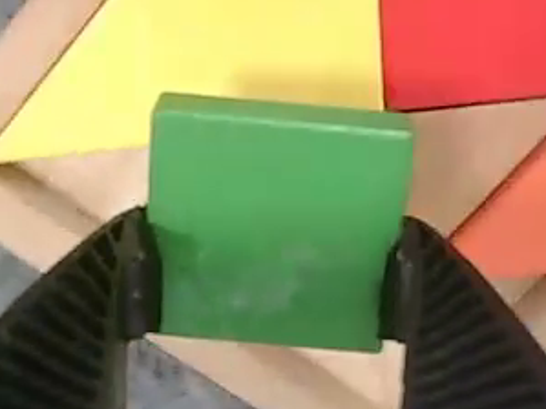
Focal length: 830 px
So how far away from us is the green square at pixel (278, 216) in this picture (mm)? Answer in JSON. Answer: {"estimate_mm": 125}
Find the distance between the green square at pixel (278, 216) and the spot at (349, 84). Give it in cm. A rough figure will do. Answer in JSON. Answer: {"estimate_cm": 4}
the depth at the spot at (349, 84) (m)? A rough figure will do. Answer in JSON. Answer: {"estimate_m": 0.15}
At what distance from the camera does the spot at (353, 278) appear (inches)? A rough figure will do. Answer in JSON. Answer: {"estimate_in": 5}
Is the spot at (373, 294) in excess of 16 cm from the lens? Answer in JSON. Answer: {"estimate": false}
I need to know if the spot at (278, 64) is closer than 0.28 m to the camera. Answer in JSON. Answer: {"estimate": true}
